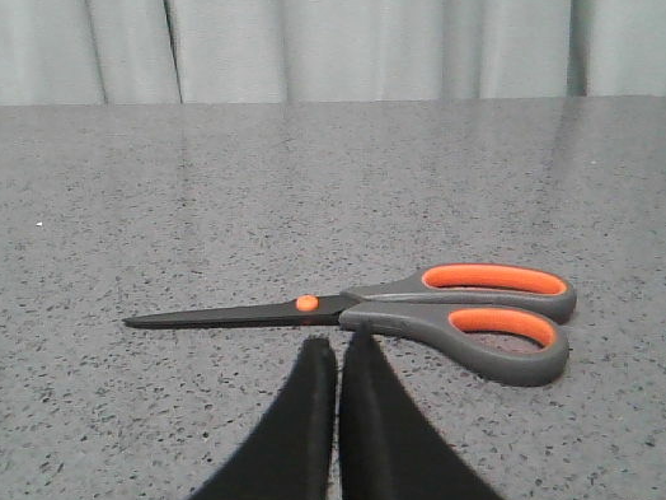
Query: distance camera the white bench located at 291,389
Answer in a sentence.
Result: The camera can't see the white bench from here.
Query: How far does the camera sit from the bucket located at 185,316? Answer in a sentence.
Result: I'd need a view that shows the bucket, and this one doesn't.
